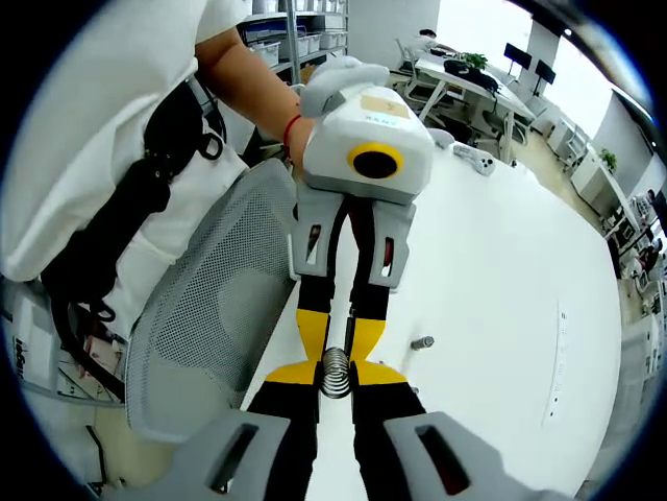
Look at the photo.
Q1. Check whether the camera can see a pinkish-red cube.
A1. No

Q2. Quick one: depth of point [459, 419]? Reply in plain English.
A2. Point [459, 419] appears at a camera distance of 23.5 centimeters.

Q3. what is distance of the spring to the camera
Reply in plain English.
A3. The depth of the spring is 10.3 centimeters.

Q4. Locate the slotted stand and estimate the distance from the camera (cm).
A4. I don't see any slotted stand in this image.

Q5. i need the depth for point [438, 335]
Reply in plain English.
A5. The z-distance from the camera to point [438, 335] is 30.3 centimeters.

